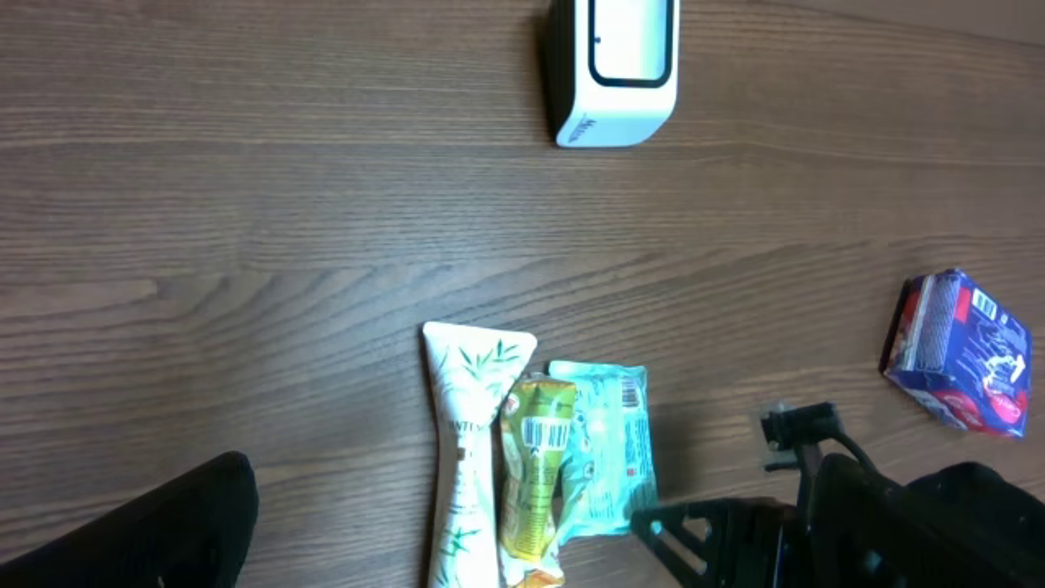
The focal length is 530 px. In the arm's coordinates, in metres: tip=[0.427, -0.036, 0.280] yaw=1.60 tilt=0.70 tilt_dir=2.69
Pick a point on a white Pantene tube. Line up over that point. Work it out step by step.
White Pantene tube: at (477, 356)
Spot straight below the gripper: (370, 405)
Error right in the picture ≈ 0.068 m
Error up in the picture ≈ 0.034 m
Picture right, in the arm's axes = (cos(yaw), sin(yaw)) = (cos(1.60), sin(1.60)) = (-0.029, 1.000)
Picture up, in the arm's axes = (-sin(yaw), cos(yaw)) = (-1.000, -0.029)
Move = error right × picture right + error up × picture up = 0.068 × (-0.029, 1.000) + 0.034 × (-1.000, -0.029) = (-0.036, 0.067) m
Goal = tip + move = (0.427, -0.036) + (-0.036, 0.067) = (0.391, 0.031) m
Length of the move = √((-0.036)² + 0.067²) = 0.076 m
Lined up before the move (within 0.02 m)? 0.076 ≥ 0.02, so no
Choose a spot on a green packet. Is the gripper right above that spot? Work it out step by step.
Green packet: at (608, 466)
Spot straight below the gripper: (370, 405)
Error right in the picture ≈ 0.160 m
Error up in the picture ≈ -0.042 m
Picture right, in the arm's axes = (cos(yaw), sin(yaw)) = (cos(1.60), sin(1.60)) = (-0.029, 1.000)
Picture up, in the arm's axes = (-sin(yaw), cos(yaw)) = (-1.000, -0.029)
Move = error right × picture right + error up × picture up = 0.160 × (-0.029, 1.000) + (-0.042) × (-1.000, -0.029) = (0.037, 0.161) m
Goal = tip + move = (0.427, -0.036) + (0.037, 0.161) = (0.464, 0.125) m
Length of the move = √(0.037² + 0.161²) = 0.165 m
Lined up (within 0.02 m)? 0.165 ≥ 0.02, so no
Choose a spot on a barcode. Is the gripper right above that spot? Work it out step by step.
Barcode: at (546, 432)
Spot straight below the gripper: (370, 405)
Error right in the picture ≈ 0.106 m
Error up in the picture ≈ -0.015 m
Picture right, in the arm's axes = (cos(yaw), sin(yaw)) = (cos(1.60), sin(1.60)) = (-0.029, 1.000)
Picture up, in the arm's axes = (-sin(yaw), cos(yaw)) = (-1.000, -0.029)
Move = error right × picture right + error up × picture up = 0.106 × (-0.029, 1.000) + (-0.015) × (-1.000, -0.029) = (0.012, 0.106) m
Goal = tip + move = (0.427, -0.036) + (0.012, 0.106) = (0.439, 0.070) m
Length of the move = √(0.012² + 0.106²) = 0.107 m
Lined up (within 0.02 m)? 0.107 ≥ 0.02, so no
